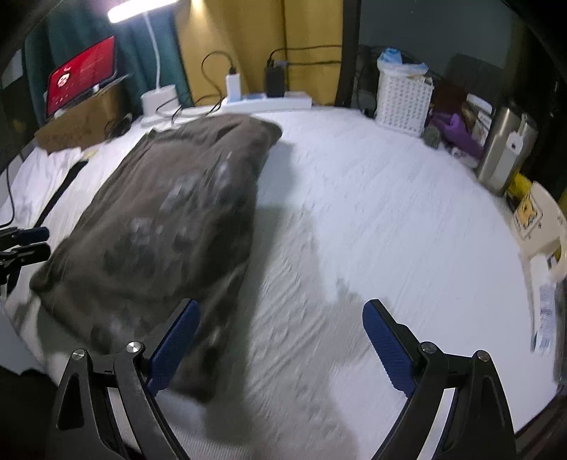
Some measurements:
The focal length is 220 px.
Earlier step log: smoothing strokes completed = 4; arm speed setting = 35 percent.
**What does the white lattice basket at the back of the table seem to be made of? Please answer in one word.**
Plastic

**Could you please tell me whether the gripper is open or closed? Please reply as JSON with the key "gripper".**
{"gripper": "open"}

**what is distance of the point at (x=236, y=425) to the camera
Give it in mm. Answer in JSON.**
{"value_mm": 100}

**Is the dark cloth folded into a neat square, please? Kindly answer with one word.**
No

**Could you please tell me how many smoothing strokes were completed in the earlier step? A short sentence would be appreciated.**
4 smoothing strokes were completed in the earlier step.

